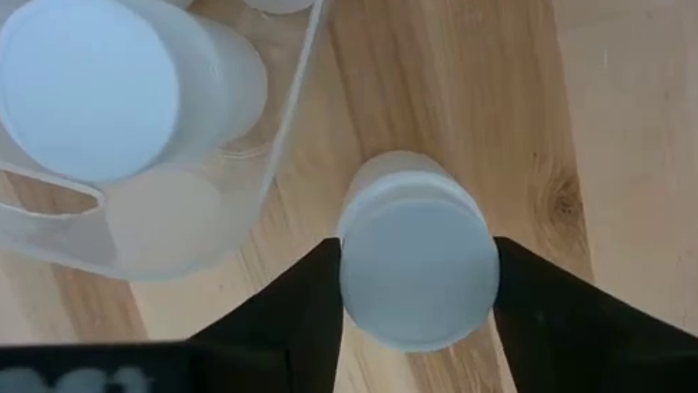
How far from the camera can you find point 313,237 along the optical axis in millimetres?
170

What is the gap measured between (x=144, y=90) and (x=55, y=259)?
0.122m

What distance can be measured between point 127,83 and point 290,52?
77mm

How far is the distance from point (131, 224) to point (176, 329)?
4.5cm

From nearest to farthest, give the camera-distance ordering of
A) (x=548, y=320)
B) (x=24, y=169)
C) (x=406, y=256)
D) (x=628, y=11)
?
(x=548, y=320) < (x=406, y=256) < (x=628, y=11) < (x=24, y=169)

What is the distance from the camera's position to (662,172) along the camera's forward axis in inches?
6.20

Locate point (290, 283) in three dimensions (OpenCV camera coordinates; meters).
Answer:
(-0.010, 0.015, 0.081)

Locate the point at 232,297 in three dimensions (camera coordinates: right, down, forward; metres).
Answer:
(-0.044, 0.039, 0.177)

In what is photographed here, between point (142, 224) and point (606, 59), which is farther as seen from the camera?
point (142, 224)

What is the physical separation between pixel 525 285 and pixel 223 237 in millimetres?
120

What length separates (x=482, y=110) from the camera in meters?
0.156

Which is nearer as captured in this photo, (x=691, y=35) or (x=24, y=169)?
(x=691, y=35)

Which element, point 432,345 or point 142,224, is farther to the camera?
point 142,224

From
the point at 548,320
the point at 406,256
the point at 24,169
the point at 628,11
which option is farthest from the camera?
the point at 24,169

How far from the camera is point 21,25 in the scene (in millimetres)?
86

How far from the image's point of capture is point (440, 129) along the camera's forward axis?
6.24 inches

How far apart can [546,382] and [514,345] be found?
1.3cm

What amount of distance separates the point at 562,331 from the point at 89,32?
0.099 m

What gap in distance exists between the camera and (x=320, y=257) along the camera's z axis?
9.4cm

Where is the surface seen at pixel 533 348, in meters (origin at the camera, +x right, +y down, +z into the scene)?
(0.034, 0.028, 0.080)

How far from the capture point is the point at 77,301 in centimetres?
18.0

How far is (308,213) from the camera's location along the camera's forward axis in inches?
6.61

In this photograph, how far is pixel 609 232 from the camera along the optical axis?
16.4 centimetres
